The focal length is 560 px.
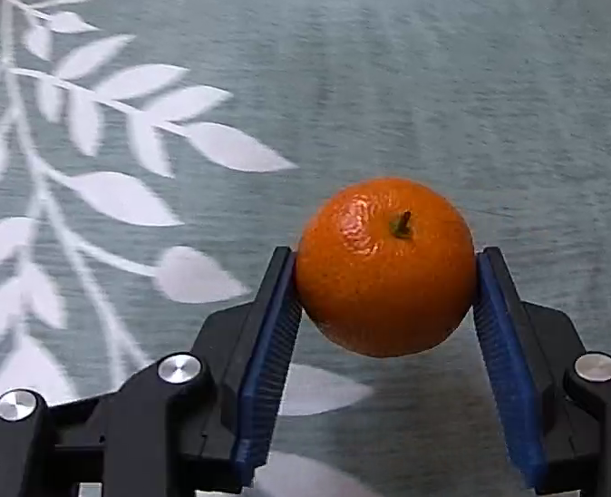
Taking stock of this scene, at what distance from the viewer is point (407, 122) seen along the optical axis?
0.641 feet

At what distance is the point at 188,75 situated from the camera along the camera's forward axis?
213mm

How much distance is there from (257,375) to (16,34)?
0.231 meters

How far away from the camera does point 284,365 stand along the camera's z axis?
0.343ft

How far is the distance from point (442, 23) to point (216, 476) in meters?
0.208

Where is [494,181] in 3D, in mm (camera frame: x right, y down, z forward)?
(64, -21, 181)

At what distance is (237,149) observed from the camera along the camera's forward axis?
193mm

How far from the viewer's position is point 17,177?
0.191m

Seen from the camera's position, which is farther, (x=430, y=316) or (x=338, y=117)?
(x=338, y=117)

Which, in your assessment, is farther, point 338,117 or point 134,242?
point 338,117

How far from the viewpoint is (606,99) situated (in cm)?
19.5

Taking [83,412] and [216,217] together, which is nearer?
[83,412]

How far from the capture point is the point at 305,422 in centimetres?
14.6

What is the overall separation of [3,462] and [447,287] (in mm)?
87

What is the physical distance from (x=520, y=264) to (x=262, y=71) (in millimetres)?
122

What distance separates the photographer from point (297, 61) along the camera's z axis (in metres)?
0.214

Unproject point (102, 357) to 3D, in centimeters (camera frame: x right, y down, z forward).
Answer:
(-6.0, 3.4, 15.6)

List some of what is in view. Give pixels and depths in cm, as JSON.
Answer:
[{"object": "orange", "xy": [386, 266], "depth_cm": 10.7}, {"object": "leaf-print tablecloth", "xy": [389, 3], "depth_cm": 23.0}]
